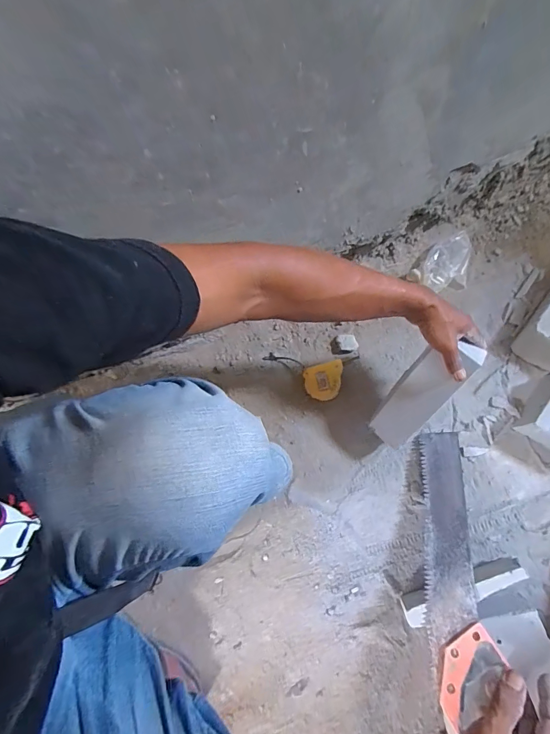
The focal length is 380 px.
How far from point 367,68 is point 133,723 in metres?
0.617

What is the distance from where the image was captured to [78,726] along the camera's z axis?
1.067ft

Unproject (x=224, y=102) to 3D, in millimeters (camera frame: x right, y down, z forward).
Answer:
(-34, -226, 356)

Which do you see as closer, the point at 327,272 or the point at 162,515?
the point at 162,515

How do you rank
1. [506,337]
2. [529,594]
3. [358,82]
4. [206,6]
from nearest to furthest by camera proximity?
[206,6], [358,82], [529,594], [506,337]

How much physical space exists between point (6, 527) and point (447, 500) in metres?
0.567

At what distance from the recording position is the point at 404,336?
27.50 inches

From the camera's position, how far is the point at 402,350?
0.698 m

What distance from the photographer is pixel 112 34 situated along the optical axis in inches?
11.69

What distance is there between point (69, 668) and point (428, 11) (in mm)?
664

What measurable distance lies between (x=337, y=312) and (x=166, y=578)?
0.520 meters

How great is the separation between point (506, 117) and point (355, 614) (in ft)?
2.533

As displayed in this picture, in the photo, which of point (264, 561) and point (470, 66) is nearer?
point (470, 66)

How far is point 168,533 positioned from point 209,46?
1.173 ft

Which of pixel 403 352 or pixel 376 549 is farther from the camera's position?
pixel 403 352

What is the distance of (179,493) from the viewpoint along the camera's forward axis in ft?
0.784

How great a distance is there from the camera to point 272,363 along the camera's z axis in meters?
0.729

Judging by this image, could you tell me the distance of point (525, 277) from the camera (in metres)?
0.688

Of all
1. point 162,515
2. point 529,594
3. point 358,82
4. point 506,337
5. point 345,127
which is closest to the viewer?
point 162,515

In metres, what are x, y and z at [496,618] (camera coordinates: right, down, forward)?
(0.340, 0.384, 0.489)

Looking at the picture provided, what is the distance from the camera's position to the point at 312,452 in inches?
26.48

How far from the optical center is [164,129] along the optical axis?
361 millimetres

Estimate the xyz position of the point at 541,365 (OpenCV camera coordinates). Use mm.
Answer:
(508, 0, 622)
